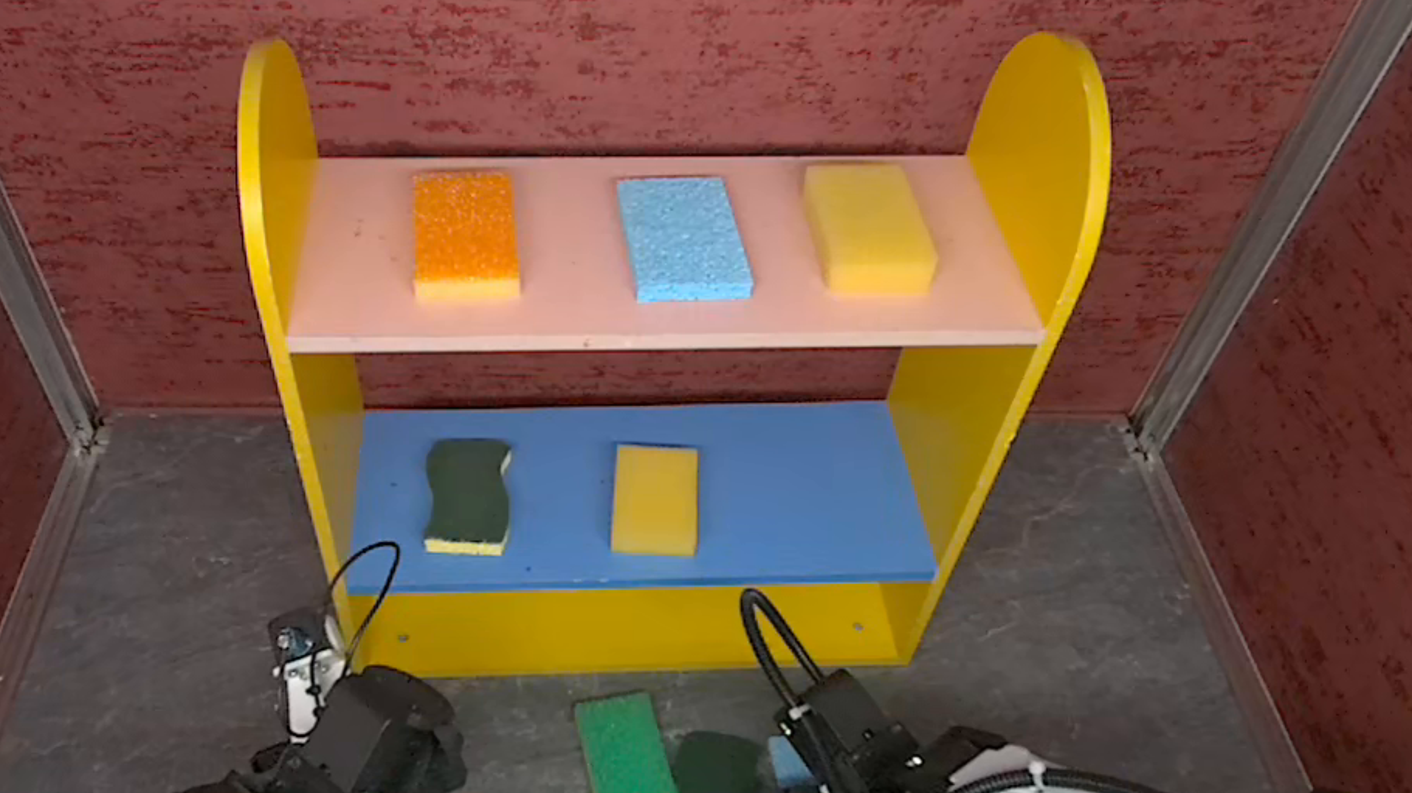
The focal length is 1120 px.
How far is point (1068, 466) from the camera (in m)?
1.20
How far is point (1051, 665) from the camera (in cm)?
104.3
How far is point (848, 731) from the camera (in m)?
0.74
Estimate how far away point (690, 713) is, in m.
1.01
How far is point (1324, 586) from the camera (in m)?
1.00
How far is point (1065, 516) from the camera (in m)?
1.15
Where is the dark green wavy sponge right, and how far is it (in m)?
(718, 775), 0.958 m
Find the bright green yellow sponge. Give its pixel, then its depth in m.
(634, 776), 0.950 m
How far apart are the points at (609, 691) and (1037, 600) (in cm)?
43.3
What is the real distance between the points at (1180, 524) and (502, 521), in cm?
77.5
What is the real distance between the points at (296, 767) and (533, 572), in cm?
36.2
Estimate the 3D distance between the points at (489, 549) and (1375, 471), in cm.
73.9
